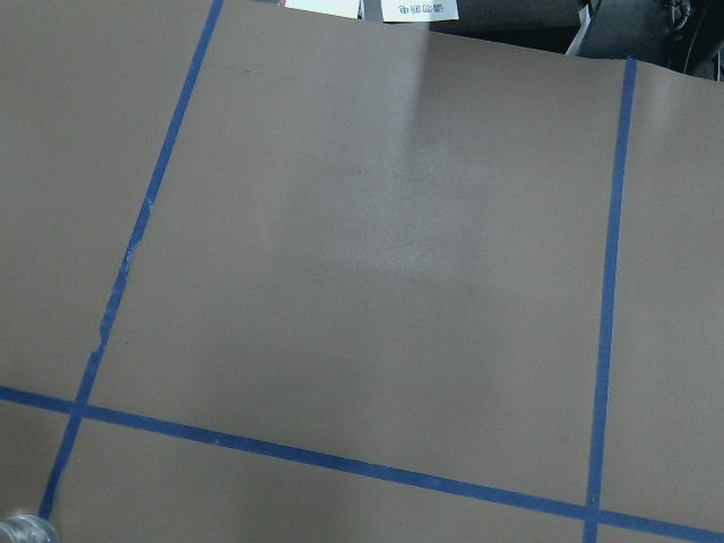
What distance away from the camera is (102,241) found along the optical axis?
1.459 ft

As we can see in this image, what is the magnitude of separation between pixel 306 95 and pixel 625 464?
1.348ft

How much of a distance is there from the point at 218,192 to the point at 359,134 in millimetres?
136

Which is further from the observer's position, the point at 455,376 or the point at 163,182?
the point at 163,182

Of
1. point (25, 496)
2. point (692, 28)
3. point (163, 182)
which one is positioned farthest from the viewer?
point (692, 28)

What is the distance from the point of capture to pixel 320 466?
0.400 metres

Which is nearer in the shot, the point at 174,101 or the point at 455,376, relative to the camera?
the point at 455,376

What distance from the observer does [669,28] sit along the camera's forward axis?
57.5cm

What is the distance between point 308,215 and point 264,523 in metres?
0.246

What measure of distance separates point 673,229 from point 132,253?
0.466 m

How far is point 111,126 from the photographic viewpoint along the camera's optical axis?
0.473 m

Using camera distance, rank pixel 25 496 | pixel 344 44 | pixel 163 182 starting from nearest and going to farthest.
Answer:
pixel 25 496 → pixel 163 182 → pixel 344 44

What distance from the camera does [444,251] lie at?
0.447 metres

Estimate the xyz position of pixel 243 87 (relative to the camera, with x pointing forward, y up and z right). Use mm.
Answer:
(486, 169, -111)

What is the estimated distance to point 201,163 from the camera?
46.5 centimetres

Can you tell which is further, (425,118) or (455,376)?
(425,118)

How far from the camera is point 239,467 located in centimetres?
39.9

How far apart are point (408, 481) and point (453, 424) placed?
55mm

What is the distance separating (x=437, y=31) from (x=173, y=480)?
19.17 inches

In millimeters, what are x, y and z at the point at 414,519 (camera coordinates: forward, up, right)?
(392, -188, 38)

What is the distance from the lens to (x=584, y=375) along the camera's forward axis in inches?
16.61

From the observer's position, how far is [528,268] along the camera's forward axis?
444 millimetres

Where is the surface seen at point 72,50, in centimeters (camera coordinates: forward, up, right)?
(49.3, 20.8, -27.5)
